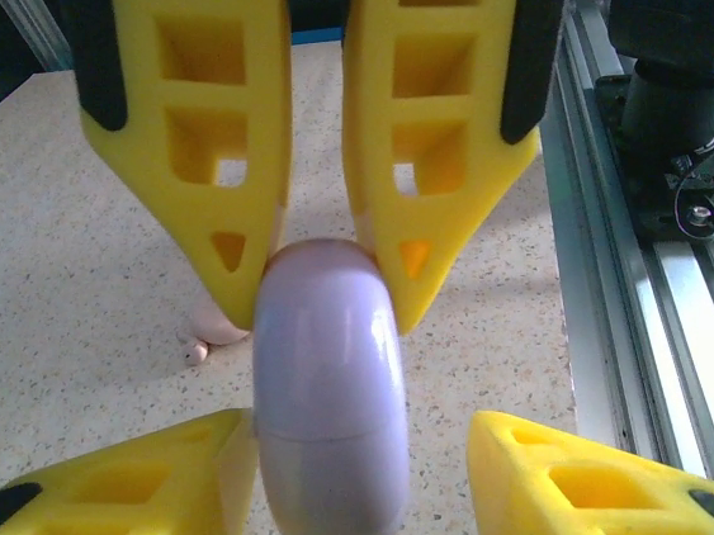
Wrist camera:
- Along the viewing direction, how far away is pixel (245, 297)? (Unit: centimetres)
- about 7.2 cm
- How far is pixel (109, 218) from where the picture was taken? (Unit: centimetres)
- about 44.6 cm
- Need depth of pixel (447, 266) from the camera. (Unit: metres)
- about 0.074 m
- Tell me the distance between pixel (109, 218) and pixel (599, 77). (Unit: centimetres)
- about 46.4 cm
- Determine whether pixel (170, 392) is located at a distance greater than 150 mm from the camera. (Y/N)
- Y
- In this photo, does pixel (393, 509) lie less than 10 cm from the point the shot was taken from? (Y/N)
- Y
